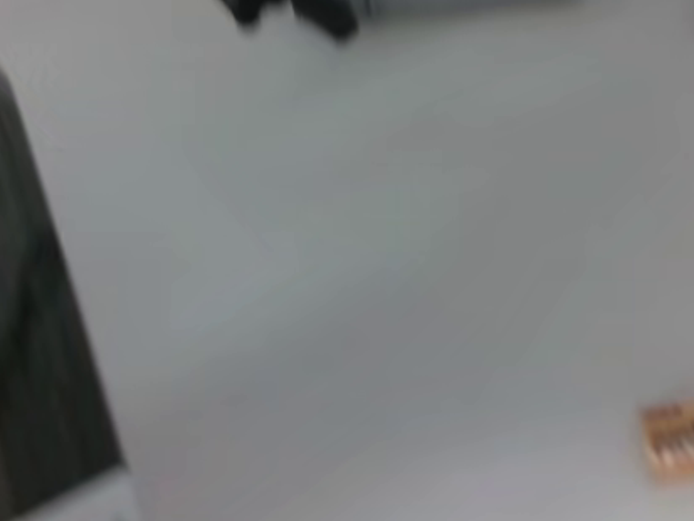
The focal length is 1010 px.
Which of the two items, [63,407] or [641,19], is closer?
[641,19]

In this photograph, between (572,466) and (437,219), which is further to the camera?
(437,219)

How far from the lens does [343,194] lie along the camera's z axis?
390 millimetres

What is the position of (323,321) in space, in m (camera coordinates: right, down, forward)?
(-0.009, 0.022, 0.372)

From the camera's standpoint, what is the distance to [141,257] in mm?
410

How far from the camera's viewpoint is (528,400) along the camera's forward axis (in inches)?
13.26

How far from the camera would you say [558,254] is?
0.352 meters

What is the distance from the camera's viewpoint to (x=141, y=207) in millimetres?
419

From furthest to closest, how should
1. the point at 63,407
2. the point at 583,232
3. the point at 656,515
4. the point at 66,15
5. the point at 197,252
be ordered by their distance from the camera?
the point at 63,407
the point at 66,15
the point at 197,252
the point at 583,232
the point at 656,515

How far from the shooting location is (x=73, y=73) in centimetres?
46.0

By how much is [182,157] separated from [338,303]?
0.327 feet

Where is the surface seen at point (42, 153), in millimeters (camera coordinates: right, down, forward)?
(-131, -46, 449)

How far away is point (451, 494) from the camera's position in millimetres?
334

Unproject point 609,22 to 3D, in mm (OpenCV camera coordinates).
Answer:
(99, -90, 380)

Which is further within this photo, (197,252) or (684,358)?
(197,252)

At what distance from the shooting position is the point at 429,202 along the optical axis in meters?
0.376

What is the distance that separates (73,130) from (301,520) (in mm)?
203

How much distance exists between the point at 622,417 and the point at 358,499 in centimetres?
9.2

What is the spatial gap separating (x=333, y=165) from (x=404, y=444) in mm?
114

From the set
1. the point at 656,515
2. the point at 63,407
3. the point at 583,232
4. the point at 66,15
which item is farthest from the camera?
the point at 63,407

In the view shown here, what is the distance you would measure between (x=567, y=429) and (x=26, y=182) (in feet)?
3.772

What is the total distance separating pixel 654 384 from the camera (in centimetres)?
32.5

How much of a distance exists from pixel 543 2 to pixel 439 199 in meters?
0.090
